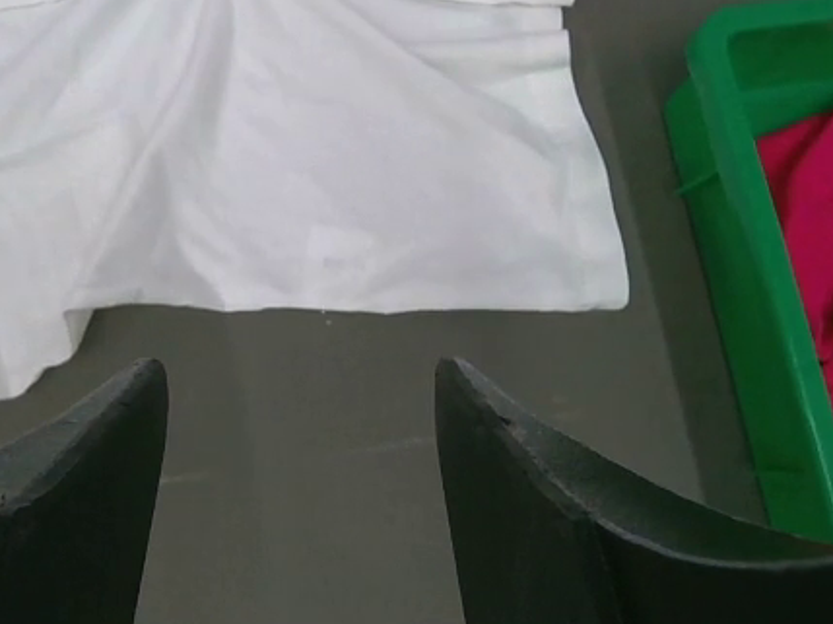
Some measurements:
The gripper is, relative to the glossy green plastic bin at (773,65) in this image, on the left.
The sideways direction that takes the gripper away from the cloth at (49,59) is right.
